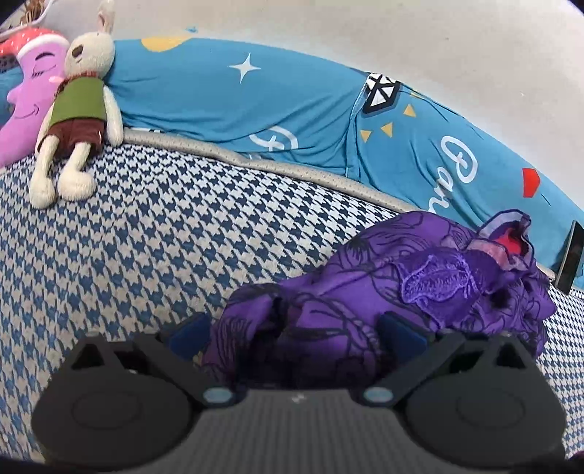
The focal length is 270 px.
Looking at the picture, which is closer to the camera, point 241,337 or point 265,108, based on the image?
point 241,337

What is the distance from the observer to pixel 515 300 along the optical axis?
0.208 metres

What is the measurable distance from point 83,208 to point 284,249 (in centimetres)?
26.0

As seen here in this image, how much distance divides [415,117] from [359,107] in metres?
0.089

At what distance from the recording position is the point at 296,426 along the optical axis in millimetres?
52

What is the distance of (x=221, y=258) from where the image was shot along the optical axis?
0.861ft

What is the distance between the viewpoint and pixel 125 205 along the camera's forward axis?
275mm

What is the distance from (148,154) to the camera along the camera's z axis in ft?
1.139

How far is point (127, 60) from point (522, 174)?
750 millimetres

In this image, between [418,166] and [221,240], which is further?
[418,166]

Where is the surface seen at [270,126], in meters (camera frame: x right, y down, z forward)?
(-0.042, -0.188, 0.377)

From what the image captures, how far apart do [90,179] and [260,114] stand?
0.259 metres

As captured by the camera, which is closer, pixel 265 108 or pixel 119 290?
pixel 119 290

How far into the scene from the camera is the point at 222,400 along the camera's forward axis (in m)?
0.060

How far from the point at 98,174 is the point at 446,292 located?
0.427 metres

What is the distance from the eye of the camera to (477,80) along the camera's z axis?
0.346 m

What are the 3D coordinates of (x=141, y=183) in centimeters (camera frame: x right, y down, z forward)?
(-20.4, -8.8, 30.4)

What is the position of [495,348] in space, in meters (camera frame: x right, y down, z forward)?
(0.071, 0.035, 0.074)

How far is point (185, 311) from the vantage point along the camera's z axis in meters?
0.216

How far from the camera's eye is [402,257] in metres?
0.174

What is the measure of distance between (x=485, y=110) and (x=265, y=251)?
488 mm

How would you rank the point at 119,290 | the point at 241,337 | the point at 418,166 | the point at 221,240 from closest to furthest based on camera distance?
the point at 241,337 → the point at 119,290 → the point at 221,240 → the point at 418,166

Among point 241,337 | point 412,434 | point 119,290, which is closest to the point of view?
point 412,434
